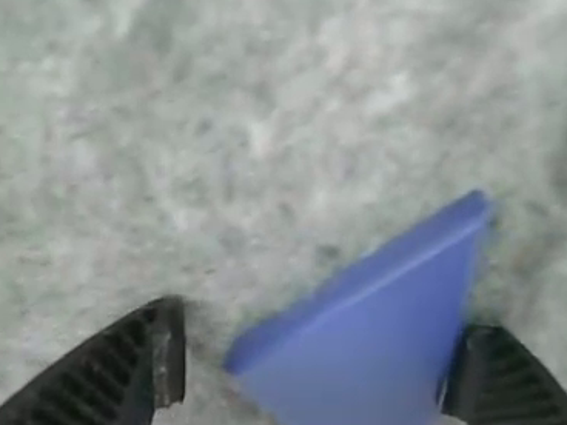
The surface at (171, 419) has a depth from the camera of 5.4in.
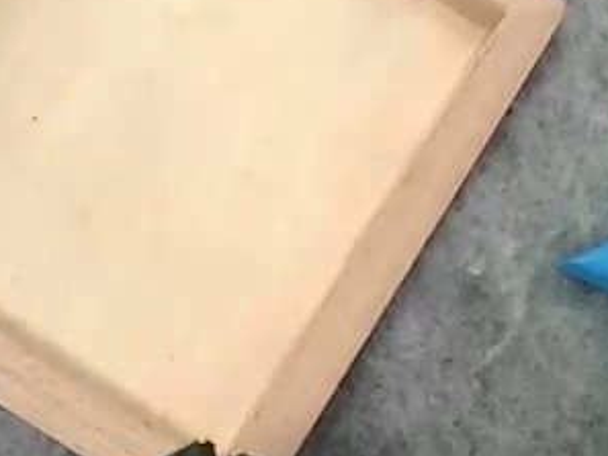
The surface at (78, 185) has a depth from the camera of 6.5in.
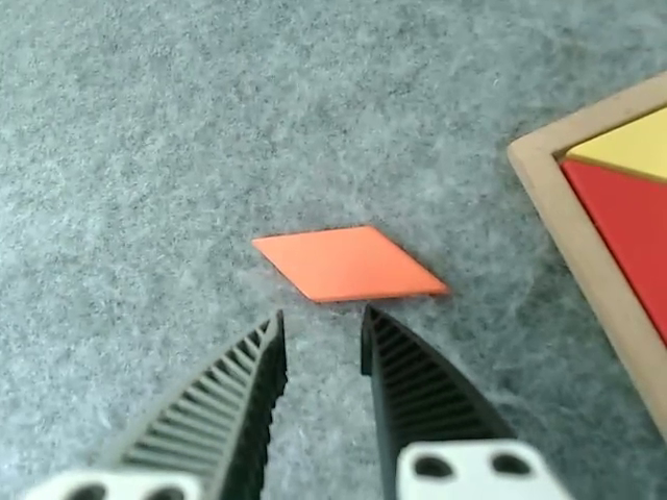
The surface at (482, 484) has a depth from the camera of 2.8in.
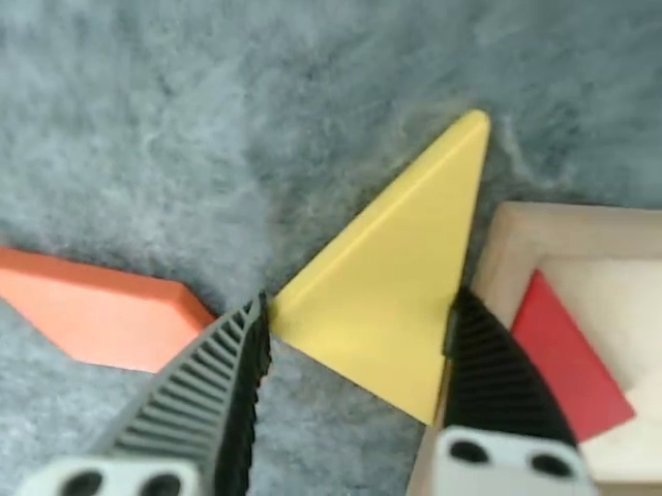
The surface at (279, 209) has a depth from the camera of 4.0in.
